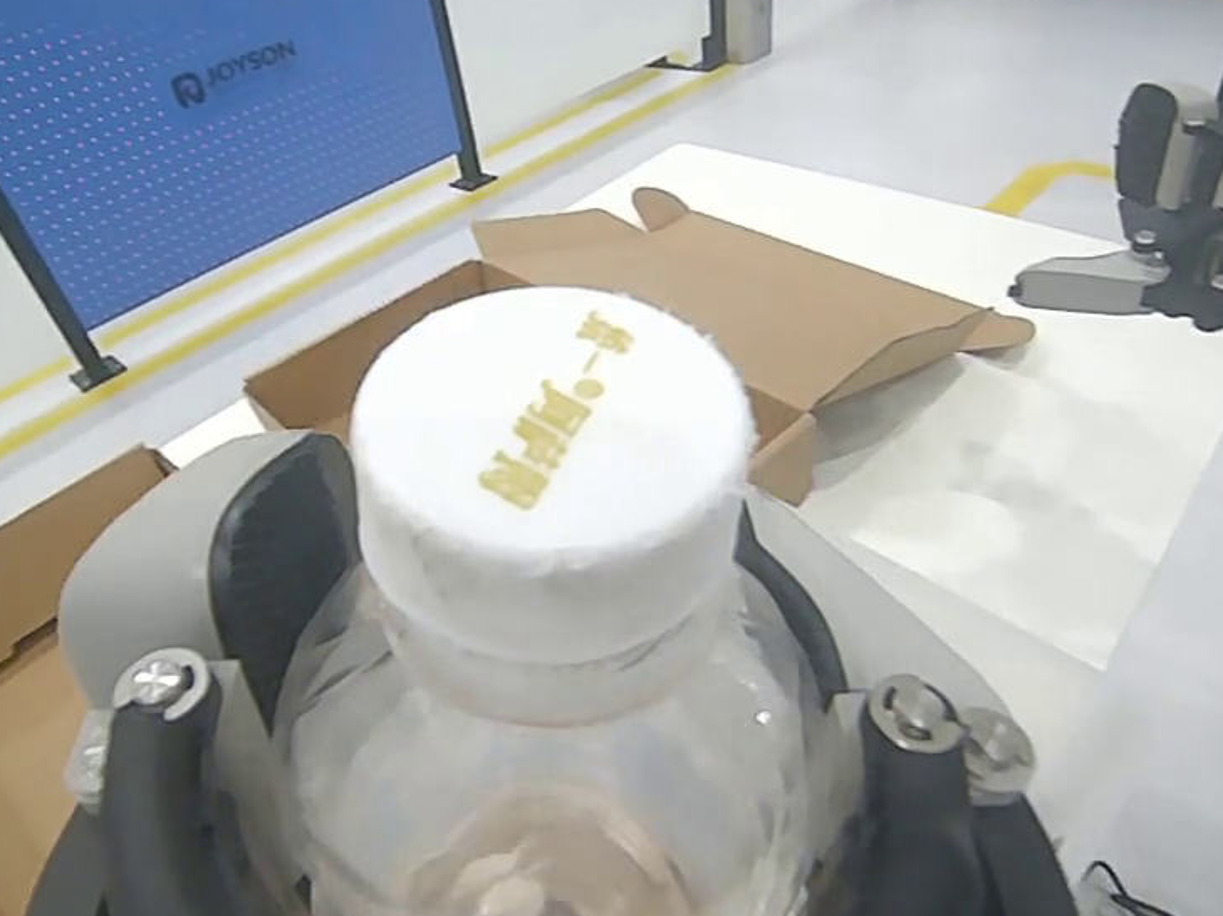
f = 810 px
**Question:** Compared with the white cap seen at x=552, y=447, is the box seen at x=814, y=331 closer to the camera or farther from it?
**Answer:** farther

**Question:** Compared with the box seen at x=814, y=331, which side is the white cap seen at x=552, y=447 on in the image, left or right?
**Answer:** left

**Question:** Is the measured width of the white cap seen at x=552, y=447 above 60mm? Return a boolean.
**Answer:** false

**Question:** If the box seen at x=814, y=331 were picked up and set down at the bottle seen at x=561, y=774, which way would it have moved across the image: left or right?
**Answer:** left

**Question:** With respect to the camera, is the box seen at x=814, y=331 moved farther or closer when it's brought to the bottle seen at x=561, y=774?
**Answer:** closer

**Question:** To get to the bottle seen at x=561, y=774, does the box seen at x=814, y=331 need to travel up or down in the frame?
**Answer:** down

**Question:** Determine whether the bottle seen at x=561, y=774 is down or up from the white cap seen at x=552, y=447 in the image.
**Answer:** down

